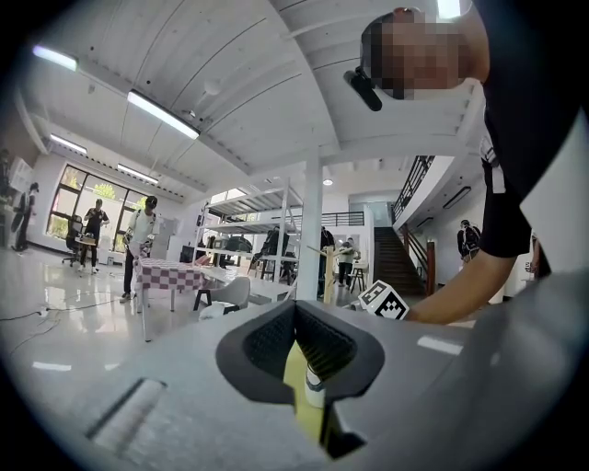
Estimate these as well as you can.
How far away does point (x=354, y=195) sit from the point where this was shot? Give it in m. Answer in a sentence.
The depth of point (x=354, y=195) is 7.52 m.
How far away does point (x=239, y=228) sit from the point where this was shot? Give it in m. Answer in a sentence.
The depth of point (x=239, y=228) is 2.24 m.
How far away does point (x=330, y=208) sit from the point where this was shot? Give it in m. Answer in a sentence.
The depth of point (x=330, y=208) is 7.84 m.
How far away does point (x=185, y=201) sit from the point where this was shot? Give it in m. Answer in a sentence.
The depth of point (x=185, y=201) is 4.68 m.
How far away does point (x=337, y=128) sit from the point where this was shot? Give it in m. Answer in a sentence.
The depth of point (x=337, y=128) is 1.79 m.
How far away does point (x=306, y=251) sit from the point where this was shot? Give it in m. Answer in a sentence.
The depth of point (x=306, y=251) is 1.88 m.
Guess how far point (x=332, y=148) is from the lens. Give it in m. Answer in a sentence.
From the viewpoint of this photo, point (x=332, y=148) is 2.08 m away.
